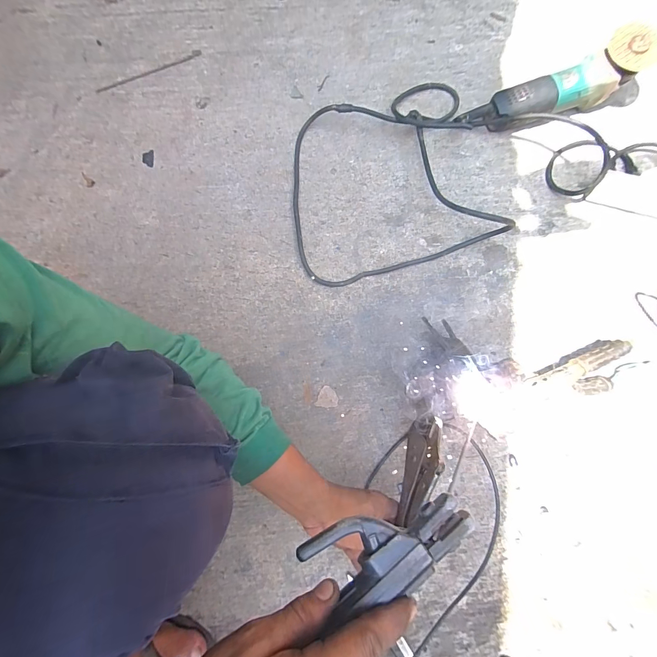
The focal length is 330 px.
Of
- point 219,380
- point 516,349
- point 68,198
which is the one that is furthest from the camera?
point 68,198

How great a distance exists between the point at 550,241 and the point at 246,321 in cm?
54.9

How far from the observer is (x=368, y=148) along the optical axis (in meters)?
0.617

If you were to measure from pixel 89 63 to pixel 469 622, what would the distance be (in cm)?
117.4

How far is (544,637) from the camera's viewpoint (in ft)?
1.568

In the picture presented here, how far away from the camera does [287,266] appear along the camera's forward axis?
1.867ft

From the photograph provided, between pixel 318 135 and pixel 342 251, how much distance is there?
0.778 ft

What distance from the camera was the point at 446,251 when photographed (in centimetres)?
57.7

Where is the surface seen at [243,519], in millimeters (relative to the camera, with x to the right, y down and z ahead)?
(-127, 287, 501)

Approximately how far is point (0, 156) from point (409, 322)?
0.828m

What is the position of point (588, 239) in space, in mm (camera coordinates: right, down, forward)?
(461, -158, 589)

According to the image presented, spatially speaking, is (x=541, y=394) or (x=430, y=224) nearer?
(x=541, y=394)

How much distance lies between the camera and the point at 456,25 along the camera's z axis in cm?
68.3

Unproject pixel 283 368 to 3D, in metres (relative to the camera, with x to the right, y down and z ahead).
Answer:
(-0.073, 0.065, 0.538)

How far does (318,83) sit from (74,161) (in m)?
0.484

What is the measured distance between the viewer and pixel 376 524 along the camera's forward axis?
0.780ft

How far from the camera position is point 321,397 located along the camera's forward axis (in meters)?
0.528

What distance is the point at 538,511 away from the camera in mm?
500

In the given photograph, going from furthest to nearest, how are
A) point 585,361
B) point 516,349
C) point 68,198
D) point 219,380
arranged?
point 68,198
point 516,349
point 585,361
point 219,380

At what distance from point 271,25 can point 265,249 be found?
1.601ft

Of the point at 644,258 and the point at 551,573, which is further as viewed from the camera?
the point at 644,258

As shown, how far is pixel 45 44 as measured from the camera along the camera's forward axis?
26.27 inches

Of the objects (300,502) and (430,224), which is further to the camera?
(430,224)
